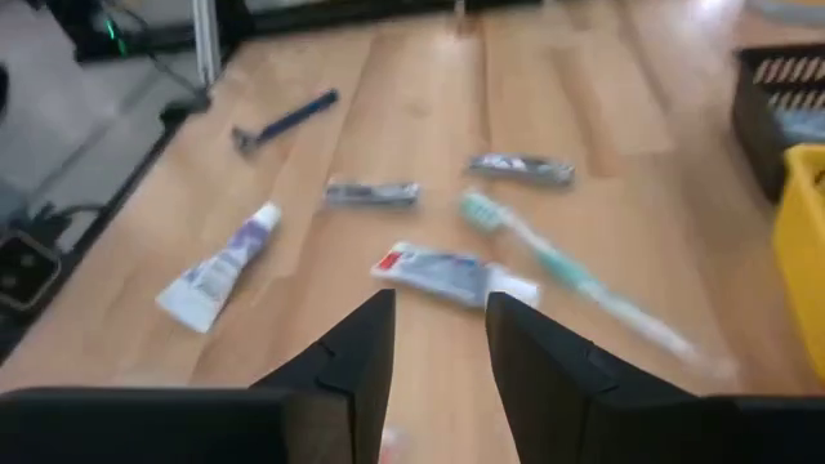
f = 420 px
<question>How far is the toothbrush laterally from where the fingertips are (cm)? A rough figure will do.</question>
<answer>Best guess: 8 centimetres to the right.</answer>
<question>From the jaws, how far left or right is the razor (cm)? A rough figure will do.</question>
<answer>Estimate: 14 centimetres to the left.</answer>
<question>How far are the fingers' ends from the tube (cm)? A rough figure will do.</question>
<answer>I'd put it at 14 centimetres.</answer>
